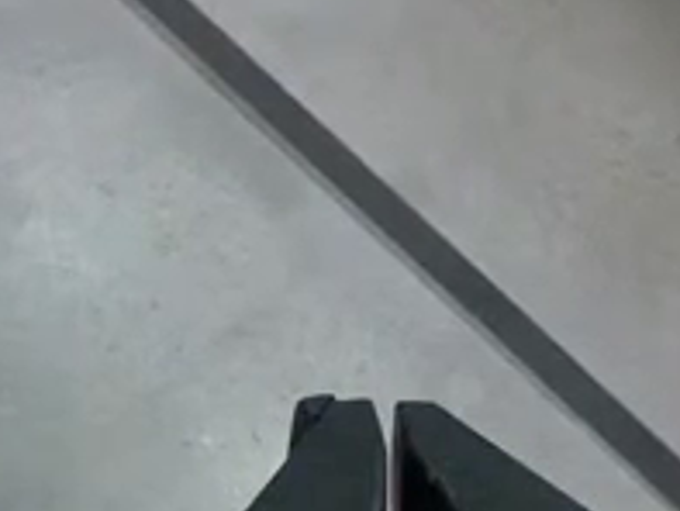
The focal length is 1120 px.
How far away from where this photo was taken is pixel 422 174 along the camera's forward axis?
1.743 meters

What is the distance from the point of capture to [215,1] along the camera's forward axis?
1.782 meters

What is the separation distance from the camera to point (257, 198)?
1.603 m

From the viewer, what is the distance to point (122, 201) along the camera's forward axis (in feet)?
4.981

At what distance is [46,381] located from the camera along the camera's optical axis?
52.83 inches

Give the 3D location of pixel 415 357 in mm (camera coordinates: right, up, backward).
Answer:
(103, -140, -1559)

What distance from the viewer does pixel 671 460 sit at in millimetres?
1624

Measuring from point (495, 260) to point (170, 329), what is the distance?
1.735 ft

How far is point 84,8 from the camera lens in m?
1.672

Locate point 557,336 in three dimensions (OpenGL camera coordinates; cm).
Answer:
(31.9, -11.9, -167.0)

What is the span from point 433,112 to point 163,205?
0.512 m

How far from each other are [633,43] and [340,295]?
88.5cm

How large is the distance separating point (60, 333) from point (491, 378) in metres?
0.601

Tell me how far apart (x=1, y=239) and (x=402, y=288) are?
558 millimetres

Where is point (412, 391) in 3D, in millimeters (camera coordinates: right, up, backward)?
(96, -184, -1526)

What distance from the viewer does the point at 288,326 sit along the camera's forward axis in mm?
1510

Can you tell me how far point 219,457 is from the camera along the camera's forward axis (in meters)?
1.373
